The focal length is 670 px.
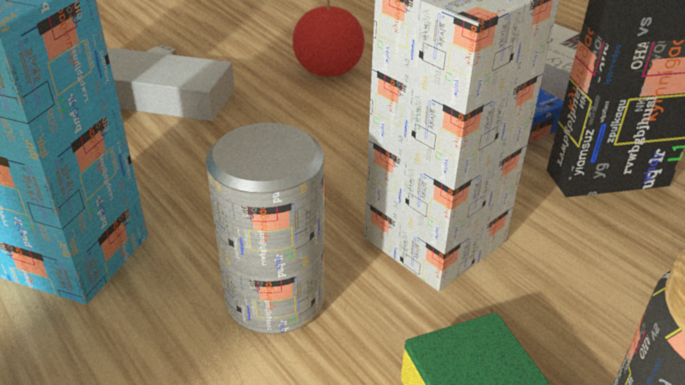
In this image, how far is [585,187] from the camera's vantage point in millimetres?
539

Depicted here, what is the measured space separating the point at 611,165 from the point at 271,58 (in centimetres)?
37.3

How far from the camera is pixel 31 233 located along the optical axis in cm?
41.6

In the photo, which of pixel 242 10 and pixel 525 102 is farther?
pixel 242 10

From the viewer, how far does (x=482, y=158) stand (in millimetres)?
409

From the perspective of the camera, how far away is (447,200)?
412mm

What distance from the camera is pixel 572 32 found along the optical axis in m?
0.705

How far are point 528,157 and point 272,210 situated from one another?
305 millimetres

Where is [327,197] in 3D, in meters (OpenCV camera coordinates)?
(-0.012, 0.004, 0.538)

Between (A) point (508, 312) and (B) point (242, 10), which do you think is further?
(B) point (242, 10)

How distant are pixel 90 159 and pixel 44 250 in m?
0.067

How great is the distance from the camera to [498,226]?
0.476 m

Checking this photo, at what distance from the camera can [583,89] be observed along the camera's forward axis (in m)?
0.497

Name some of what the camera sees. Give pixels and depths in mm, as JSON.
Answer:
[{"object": "can", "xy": [269, 224], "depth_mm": 366}, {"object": "box", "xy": [170, 83], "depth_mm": 617}]

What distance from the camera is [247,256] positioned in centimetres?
38.2

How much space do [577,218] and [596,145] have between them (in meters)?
0.058

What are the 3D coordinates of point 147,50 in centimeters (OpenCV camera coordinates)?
(-21.5, -15.8, 74.0)

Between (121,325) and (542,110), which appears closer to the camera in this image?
(121,325)
